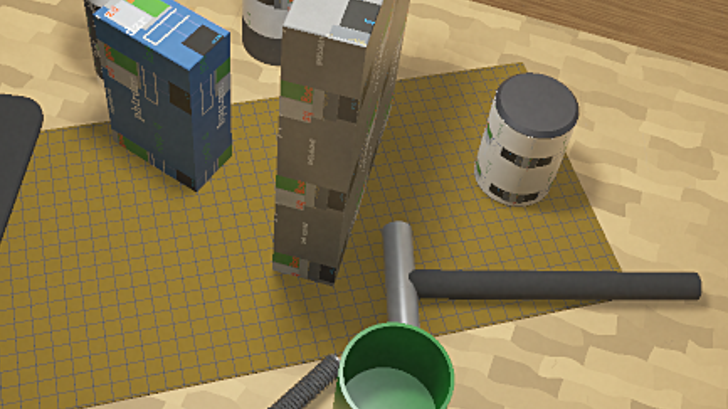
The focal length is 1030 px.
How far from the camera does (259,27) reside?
993 millimetres

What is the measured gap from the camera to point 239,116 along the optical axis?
0.988m

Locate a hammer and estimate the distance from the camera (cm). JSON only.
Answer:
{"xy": [513, 283], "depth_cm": 88.1}

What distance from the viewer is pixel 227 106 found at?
2.937 ft

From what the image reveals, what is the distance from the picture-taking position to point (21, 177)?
3.003ft

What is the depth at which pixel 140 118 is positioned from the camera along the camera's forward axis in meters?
0.897

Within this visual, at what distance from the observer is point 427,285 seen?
87.4 centimetres

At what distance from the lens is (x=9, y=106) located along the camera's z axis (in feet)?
3.138

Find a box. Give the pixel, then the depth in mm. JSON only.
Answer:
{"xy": [345, 56], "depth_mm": 658}

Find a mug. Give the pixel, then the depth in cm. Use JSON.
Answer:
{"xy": [392, 393], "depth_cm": 83.8}
